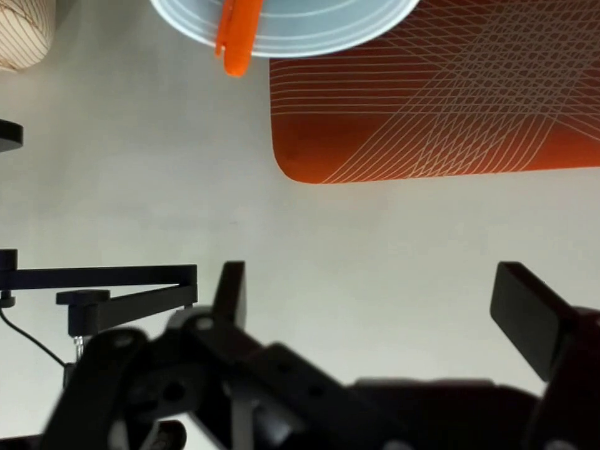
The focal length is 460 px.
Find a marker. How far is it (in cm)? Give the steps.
Pixel: (240, 37)
Edges: (217, 32), (254, 39)
Size in pixels = √((254 - 217)² + (39 - 32)²) = 38 px
True size ≈ 1.5 cm
Distance from the camera = focal length × true size / size in pixels = 460 × 1.5 / 38 = 18.2 cm
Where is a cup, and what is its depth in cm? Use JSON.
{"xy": [315, 31], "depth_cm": 19.1}
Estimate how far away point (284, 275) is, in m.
0.995
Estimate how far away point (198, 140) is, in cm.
105.5
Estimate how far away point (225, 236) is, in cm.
103.3
